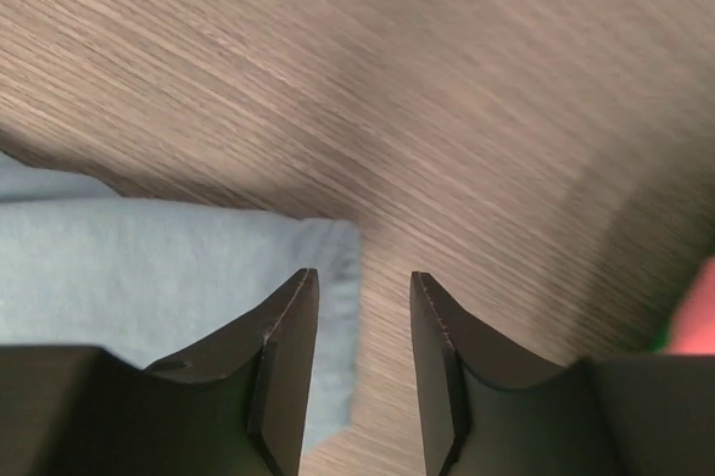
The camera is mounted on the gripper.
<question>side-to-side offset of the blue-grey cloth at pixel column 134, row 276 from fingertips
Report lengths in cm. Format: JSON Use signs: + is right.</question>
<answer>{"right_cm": -9.4}</answer>
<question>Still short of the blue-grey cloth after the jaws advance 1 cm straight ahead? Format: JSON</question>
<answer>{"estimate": true}</answer>
